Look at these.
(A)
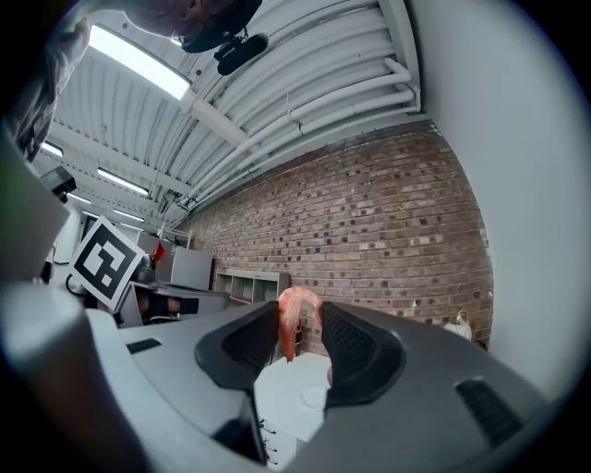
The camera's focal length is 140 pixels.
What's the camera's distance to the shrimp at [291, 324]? approximately 10 centimetres
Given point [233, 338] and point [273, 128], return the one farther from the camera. point [273, 128]
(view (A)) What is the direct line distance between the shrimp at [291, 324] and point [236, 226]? approximately 175 centimetres
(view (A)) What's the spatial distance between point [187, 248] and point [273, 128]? approximately 271 centimetres
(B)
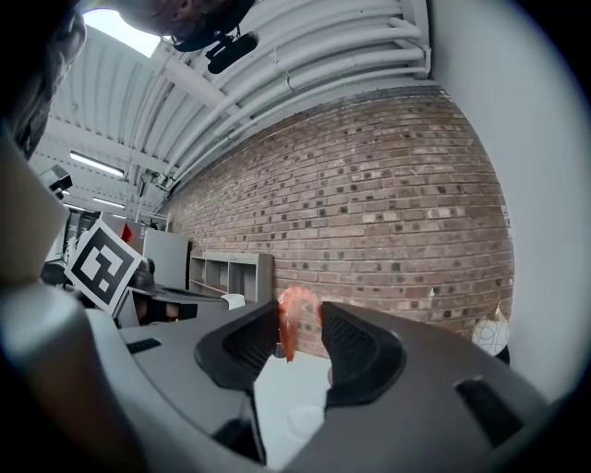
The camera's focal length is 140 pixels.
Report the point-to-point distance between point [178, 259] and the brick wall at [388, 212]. approximately 193 centimetres
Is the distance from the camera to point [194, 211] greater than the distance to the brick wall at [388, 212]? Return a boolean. true
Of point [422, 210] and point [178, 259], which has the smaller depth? point [422, 210]
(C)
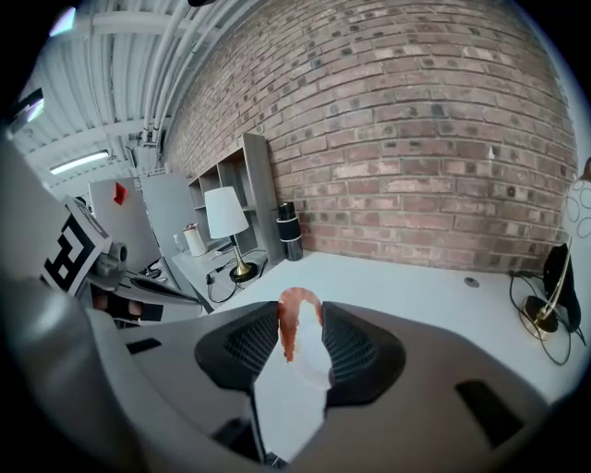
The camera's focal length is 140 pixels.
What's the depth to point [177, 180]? approximately 113 centimetres
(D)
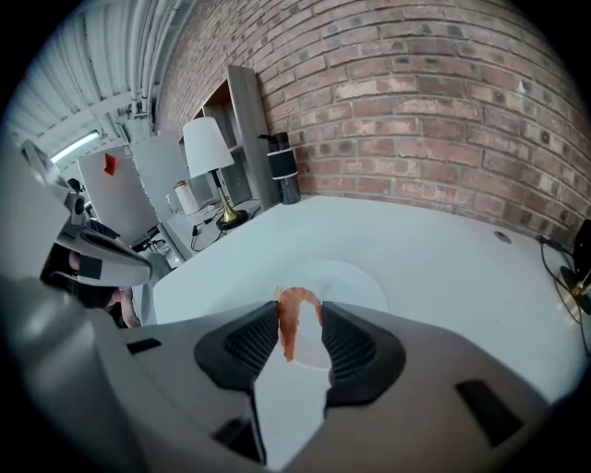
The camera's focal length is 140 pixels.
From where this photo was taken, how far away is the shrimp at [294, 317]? approximately 11 centimetres
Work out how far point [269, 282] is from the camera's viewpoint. approximately 22 centimetres
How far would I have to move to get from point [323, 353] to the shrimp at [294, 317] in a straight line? approximately 6 centimetres
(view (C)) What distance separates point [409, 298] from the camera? approximately 30 centimetres
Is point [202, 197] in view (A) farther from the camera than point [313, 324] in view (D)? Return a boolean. true
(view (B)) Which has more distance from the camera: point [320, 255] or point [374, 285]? point [320, 255]
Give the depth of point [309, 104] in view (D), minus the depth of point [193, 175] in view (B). -152 centimetres
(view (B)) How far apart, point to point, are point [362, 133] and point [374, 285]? approximately 87 centimetres
